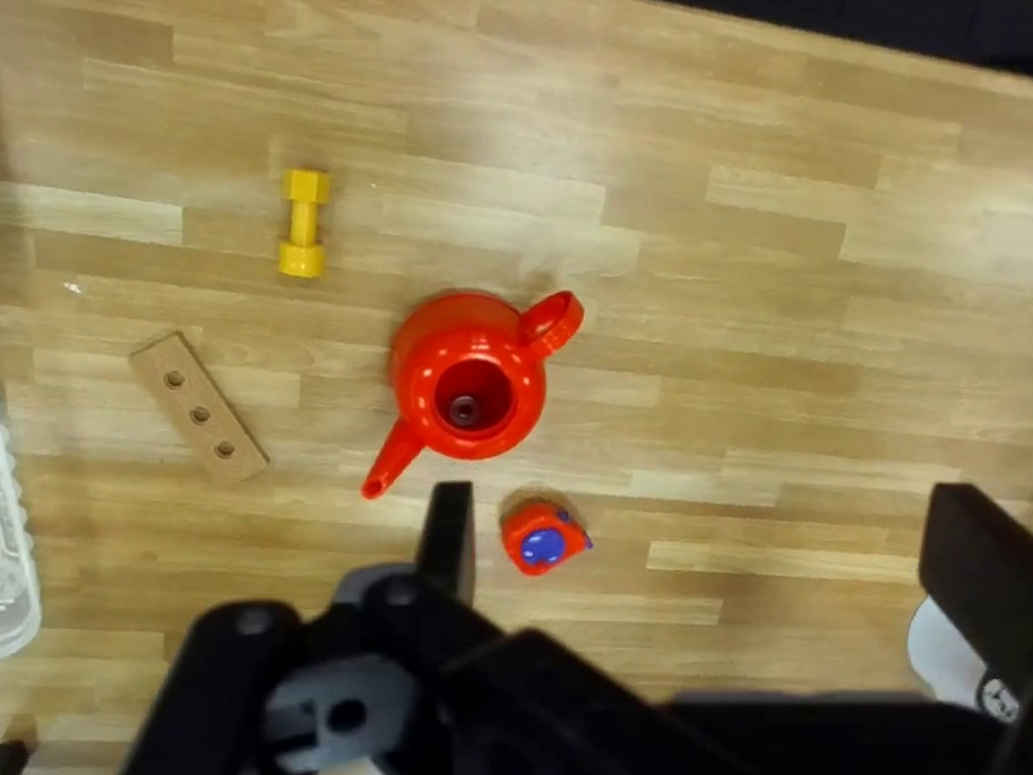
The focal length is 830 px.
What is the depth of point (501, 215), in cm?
57.6
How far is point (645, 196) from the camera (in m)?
0.586
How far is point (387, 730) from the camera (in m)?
0.116
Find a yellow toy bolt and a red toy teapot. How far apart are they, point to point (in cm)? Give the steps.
Yellow toy bolt: pixel (308, 184), depth ≈ 52.9 cm
Red toy teapot: pixel (470, 346), depth ≈ 52.7 cm
Gap across the image ≈ 14.6 cm
Depth gap = 52.9 − 52.7 = 0.2 cm
Straight-line distance = √(gap across the image² + depth gap²) = √(14.6² + 0.2²) = 14.6 cm
